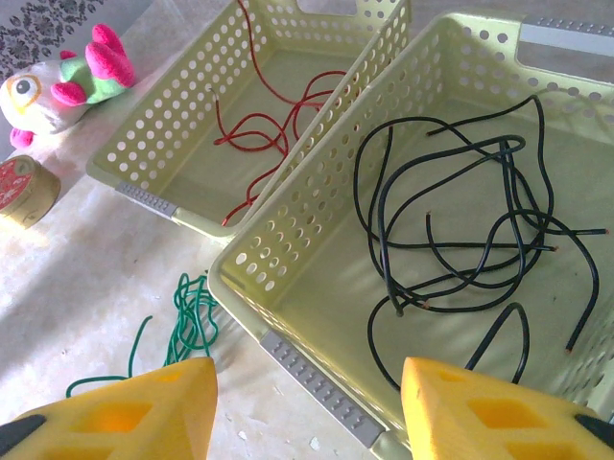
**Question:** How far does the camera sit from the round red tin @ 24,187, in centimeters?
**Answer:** 45.4 centimeters

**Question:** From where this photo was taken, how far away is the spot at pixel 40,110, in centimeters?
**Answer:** 50.7 centimeters

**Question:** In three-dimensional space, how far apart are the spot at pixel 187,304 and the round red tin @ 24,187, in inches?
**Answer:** 11.5 inches

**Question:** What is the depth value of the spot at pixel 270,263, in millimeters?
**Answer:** 288 millimeters

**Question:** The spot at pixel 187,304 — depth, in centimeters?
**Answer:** 33.5 centimeters

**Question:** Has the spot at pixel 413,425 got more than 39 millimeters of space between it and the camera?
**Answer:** yes

